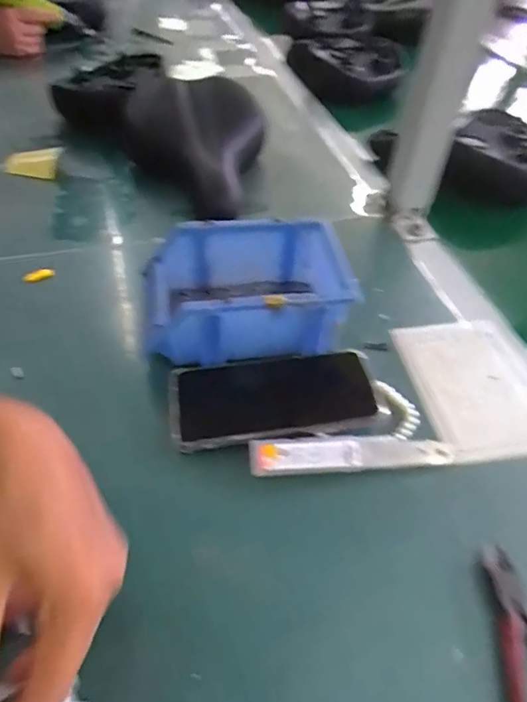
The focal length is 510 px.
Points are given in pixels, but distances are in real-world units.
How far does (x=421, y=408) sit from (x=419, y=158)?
310 millimetres

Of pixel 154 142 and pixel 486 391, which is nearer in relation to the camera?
pixel 486 391

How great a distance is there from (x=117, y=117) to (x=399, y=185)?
44.2cm

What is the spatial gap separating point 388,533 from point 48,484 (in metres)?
0.24

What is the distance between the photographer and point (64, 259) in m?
0.57

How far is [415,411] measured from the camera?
42.3cm

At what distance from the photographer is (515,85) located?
1837 millimetres

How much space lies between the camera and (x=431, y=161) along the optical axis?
1.918 ft

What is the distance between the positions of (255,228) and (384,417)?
0.697ft

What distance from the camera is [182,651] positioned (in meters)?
0.34

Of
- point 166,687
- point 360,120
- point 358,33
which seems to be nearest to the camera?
point 166,687

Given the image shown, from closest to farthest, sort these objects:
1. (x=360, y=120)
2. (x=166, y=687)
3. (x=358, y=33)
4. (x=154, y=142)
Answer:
(x=166, y=687) < (x=154, y=142) < (x=360, y=120) < (x=358, y=33)

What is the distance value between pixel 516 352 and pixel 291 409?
0.767 ft

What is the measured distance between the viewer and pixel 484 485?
15.27 inches

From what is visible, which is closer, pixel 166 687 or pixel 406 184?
pixel 166 687

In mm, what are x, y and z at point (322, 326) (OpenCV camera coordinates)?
(51, -21, 437)

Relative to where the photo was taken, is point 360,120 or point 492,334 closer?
point 492,334

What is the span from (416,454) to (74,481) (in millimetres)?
256

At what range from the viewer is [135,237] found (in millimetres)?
601

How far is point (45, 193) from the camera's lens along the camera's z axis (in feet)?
2.21

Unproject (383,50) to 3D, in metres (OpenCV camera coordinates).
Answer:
(0.237, -0.591, 1.001)

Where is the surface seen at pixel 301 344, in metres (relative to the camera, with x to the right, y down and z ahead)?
(0.034, -0.006, 0.451)

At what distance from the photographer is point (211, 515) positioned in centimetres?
37.4
